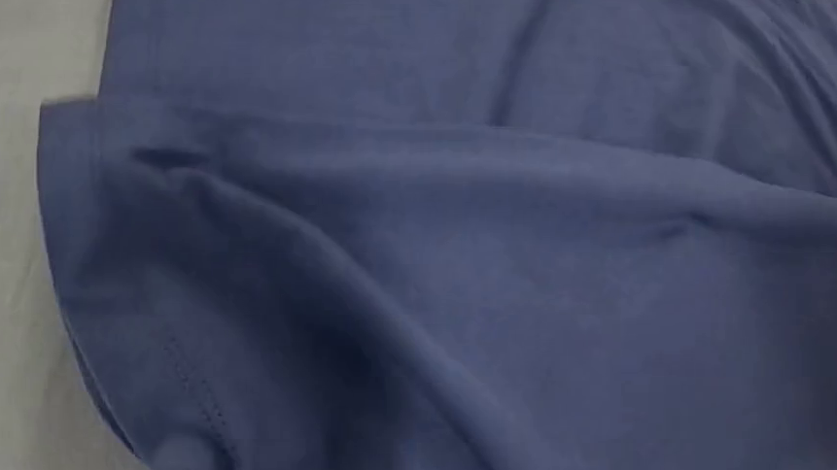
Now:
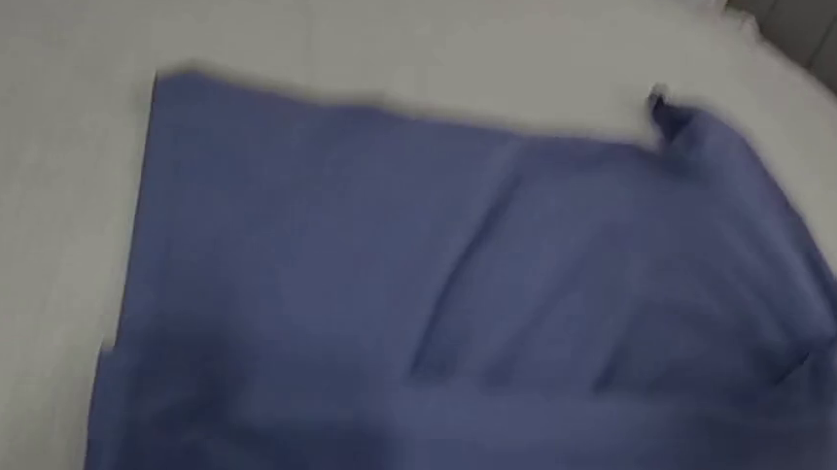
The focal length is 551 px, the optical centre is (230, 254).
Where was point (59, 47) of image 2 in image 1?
out of view
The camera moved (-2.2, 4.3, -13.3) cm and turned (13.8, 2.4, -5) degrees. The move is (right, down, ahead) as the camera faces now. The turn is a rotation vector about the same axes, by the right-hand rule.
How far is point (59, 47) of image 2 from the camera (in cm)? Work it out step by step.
Same point in image 1: out of view, so can't triangulate
Estimated depth ≈ 39.0 cm
